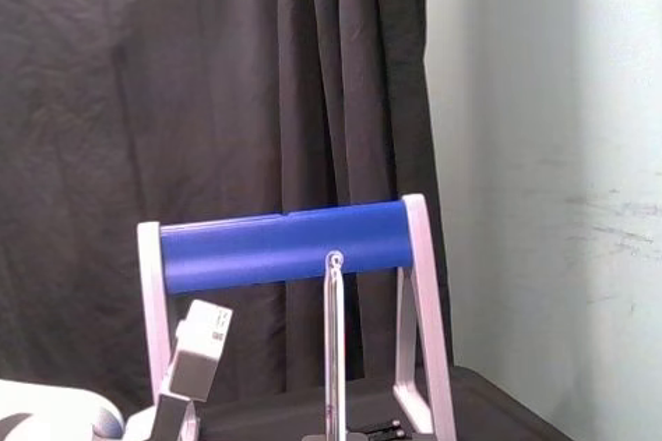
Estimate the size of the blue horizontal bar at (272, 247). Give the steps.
True span ≈ 25.5 cm
Opposite edges: (164, 260), (408, 232)
Span in pixels = sqrt((408 - 164)^2 + (260 - 232)^2) = 246 px
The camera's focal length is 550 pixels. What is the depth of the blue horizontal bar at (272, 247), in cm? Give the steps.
Depth = focal length * true span / span in pixels = 550 * 25.5 / 246 = 57.0 cm
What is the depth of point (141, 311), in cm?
129.7
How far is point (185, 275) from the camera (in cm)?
55.6
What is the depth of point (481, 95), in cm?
116.7
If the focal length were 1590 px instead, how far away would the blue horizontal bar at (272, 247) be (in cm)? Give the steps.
Depth = focal length * true span / span in pixels = 1590 * 25.5 / 246 = 164.8 cm
